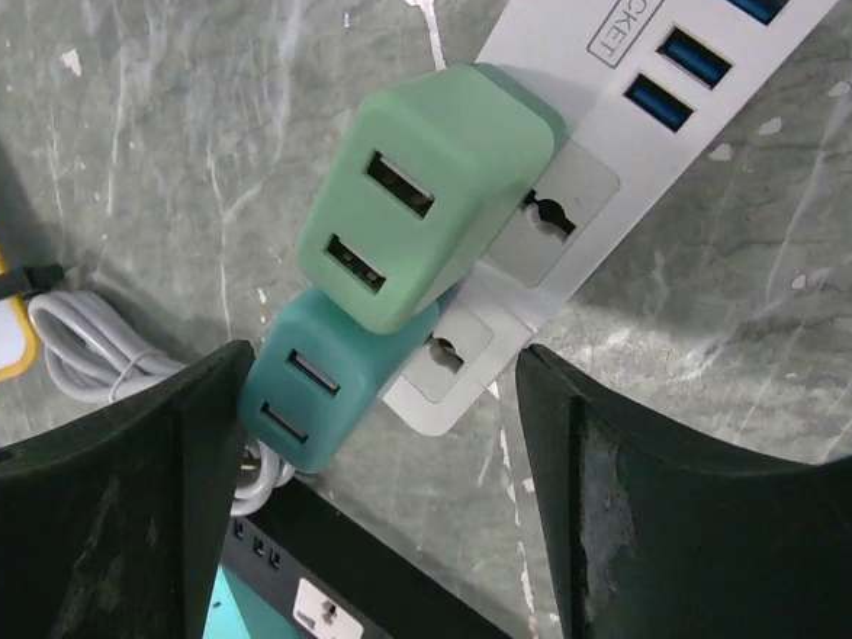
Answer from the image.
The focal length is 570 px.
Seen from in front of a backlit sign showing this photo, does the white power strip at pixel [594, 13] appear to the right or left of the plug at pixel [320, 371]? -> right
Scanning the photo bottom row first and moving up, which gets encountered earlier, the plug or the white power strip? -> the plug
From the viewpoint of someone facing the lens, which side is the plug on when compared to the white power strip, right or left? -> right
